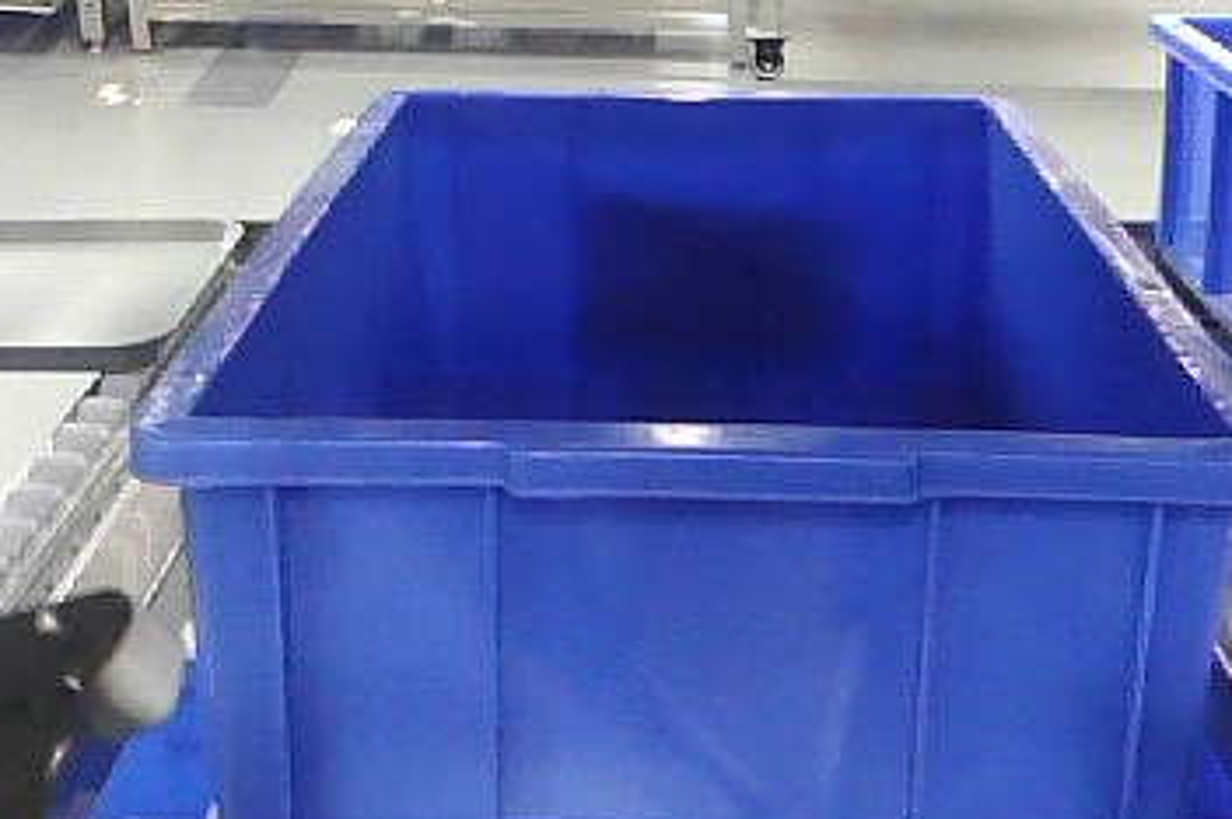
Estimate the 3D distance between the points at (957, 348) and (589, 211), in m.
0.222
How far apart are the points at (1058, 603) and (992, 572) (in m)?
0.024
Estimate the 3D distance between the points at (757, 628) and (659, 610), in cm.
3.2
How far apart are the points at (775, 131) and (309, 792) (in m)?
0.493
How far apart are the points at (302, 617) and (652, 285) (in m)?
0.454
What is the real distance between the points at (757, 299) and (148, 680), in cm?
64.8
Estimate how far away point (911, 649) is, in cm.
54.6
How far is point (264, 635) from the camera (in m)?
0.547
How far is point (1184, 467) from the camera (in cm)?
51.1
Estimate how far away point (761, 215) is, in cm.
96.7
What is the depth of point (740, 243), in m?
0.973
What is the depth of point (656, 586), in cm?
54.3
